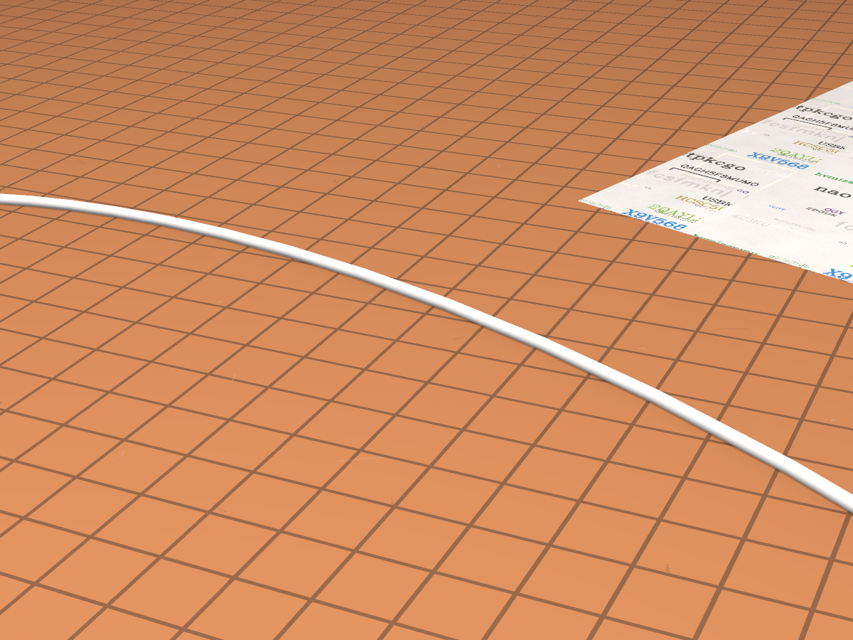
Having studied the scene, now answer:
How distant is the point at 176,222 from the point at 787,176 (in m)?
0.250

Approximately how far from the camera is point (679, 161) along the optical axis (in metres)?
0.610

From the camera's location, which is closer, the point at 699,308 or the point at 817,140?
the point at 699,308

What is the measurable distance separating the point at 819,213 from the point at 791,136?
93 mm

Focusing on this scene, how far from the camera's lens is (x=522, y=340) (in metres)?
0.458

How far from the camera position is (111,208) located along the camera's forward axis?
0.568 meters

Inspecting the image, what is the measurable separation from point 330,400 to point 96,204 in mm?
189

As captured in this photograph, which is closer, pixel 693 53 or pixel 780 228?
pixel 780 228

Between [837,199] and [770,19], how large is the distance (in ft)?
0.948

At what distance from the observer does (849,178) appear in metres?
0.586

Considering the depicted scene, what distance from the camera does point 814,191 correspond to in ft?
1.882

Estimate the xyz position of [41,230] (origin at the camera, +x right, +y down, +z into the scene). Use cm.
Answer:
(-15.1, -3.5, 55.9)

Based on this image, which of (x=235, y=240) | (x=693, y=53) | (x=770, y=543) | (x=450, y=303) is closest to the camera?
(x=770, y=543)

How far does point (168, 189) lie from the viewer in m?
0.597

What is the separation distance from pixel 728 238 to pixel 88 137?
0.996 ft

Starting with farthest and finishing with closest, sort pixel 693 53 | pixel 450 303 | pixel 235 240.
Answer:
pixel 693 53 → pixel 235 240 → pixel 450 303

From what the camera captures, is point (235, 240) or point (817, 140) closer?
point (235, 240)

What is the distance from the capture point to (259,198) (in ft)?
1.918

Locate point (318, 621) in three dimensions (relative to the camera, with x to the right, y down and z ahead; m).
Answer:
(-0.025, 0.070, 0.333)

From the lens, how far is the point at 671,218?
55.2 cm

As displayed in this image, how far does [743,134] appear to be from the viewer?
2.101 ft

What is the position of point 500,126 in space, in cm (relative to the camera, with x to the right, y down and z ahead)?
(3.4, -9.0, 66.0)

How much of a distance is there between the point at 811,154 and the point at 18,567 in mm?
394
